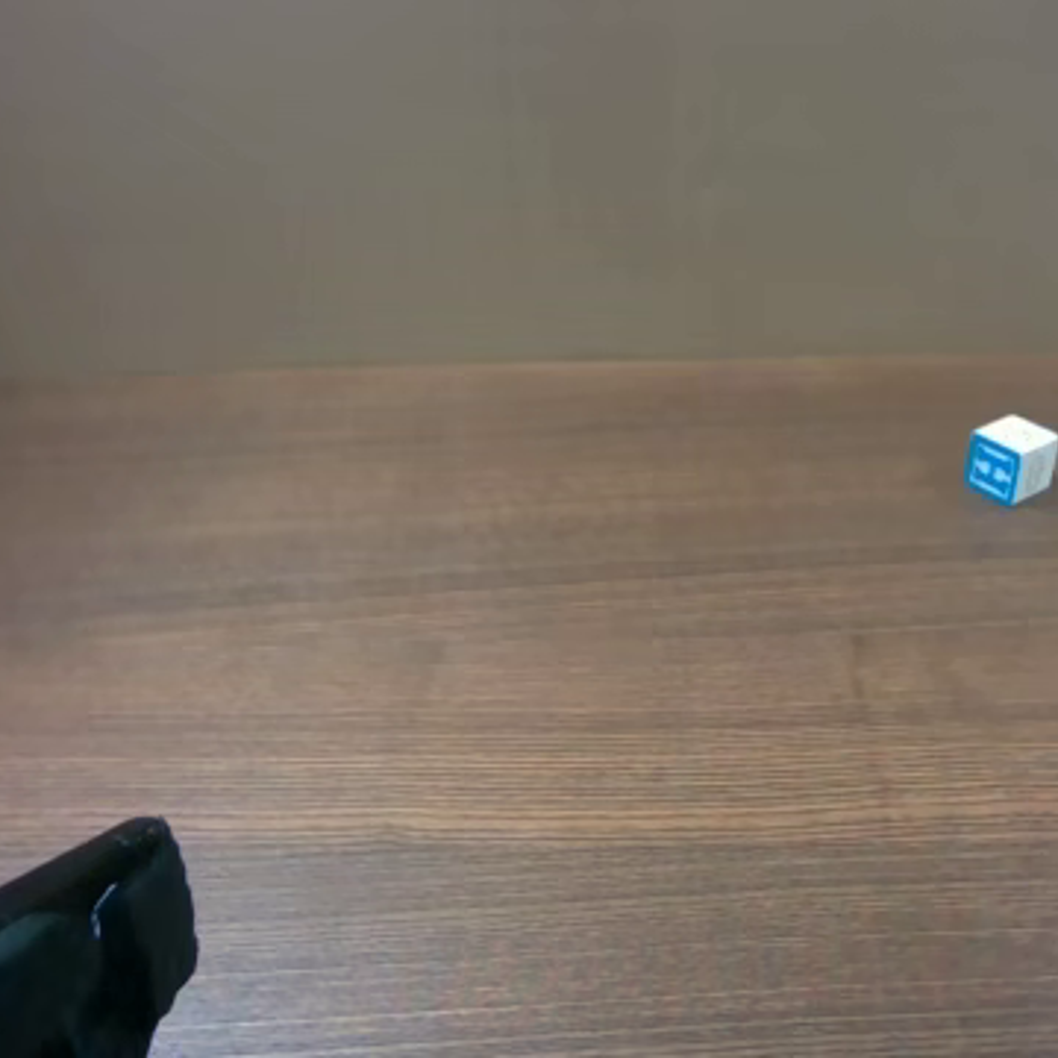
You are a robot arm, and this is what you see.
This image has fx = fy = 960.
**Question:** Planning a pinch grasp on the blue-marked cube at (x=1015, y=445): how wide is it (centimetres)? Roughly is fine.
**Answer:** About 4 centimetres, judging by the image.

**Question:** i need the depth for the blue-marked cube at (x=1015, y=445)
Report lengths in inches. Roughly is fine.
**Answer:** Close to 18 inches.

